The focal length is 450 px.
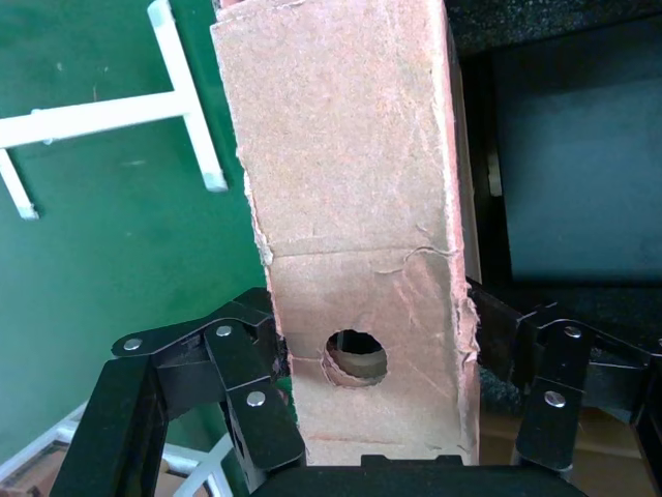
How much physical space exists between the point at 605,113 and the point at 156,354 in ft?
1.138

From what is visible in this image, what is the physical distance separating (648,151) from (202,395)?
13.93 inches

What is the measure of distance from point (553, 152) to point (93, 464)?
0.365m

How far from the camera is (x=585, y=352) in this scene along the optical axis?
10.5 centimetres

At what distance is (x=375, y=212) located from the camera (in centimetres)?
11.5

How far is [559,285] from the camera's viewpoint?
393mm

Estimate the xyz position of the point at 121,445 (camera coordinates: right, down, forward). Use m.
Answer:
(-0.039, 0.037, 0.084)

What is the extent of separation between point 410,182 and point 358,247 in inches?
0.88

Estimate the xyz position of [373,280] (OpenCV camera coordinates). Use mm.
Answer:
(12, 9, 121)

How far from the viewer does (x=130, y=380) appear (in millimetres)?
102

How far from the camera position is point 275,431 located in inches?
3.35

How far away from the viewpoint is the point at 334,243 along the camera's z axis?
0.121 meters

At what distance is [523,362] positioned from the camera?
12.3cm

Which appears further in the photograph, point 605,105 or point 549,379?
point 605,105

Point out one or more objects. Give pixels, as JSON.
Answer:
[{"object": "slim box", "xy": [361, 228]}]

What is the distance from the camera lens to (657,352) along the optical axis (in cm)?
10.4

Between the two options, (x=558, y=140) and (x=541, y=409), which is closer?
(x=541, y=409)
